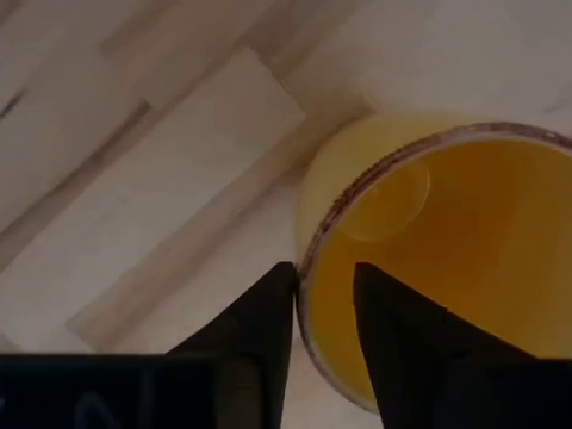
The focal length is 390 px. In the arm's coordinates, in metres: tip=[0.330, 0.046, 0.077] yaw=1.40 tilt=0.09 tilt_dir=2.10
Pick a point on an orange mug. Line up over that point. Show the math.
Orange mug: at (470, 257)
Where the gripper would land: (302, 207)
Gap right in the image ~ 0.061 m
Gap up in the image ~ -0.008 m
Image right, in the arm's axes = (cos(yaw), sin(yaw)) = (cos(1.40), sin(1.40)) = (0.170, 0.985)
Image up, in the arm's axes = (-sin(yaw), cos(yaw)) = (-0.985, 0.170)
Move = gap right * image right + gap up * image up = 0.061 * (0.170, 0.985) + (-0.008) * (-0.985, 0.170) = (0.018, 0.059) m
Goal = tip + move = (0.330, 0.046) + (0.018, 0.059) = (0.348, 0.105) m
Distance to move = sqrt(0.018**2 + 0.059**2) = 0.062 m
Lined up to begin with (within 0.02 m)? 0.062 >= 0.02, so no
